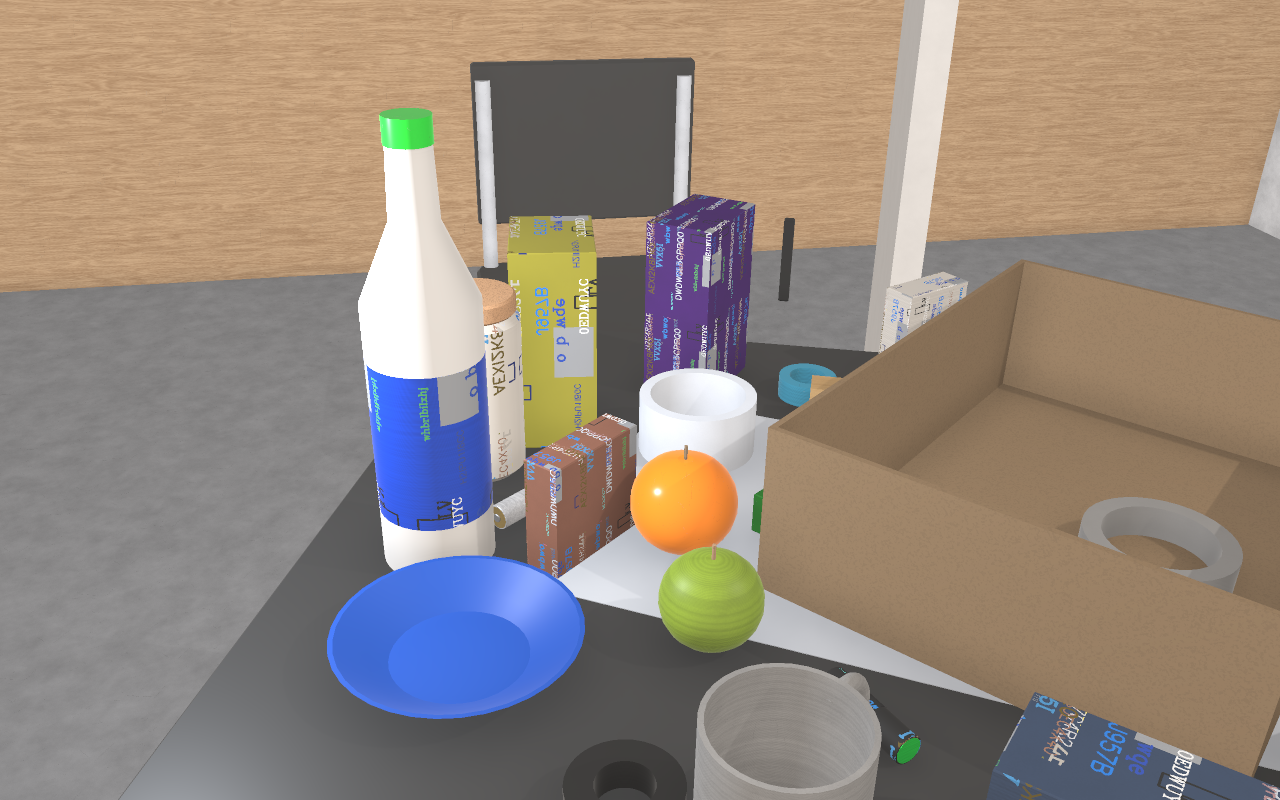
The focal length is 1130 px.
viewer distance to the box at (579, 493): 0.743 m.
dist the spot at (1086, 492) to the box at (579, 493): 0.396 m.
closest between the spot at (1086, 492) and the spot at (344, 690): The spot at (344, 690).
depth reading for the plate at (455, 637): 0.693 m.
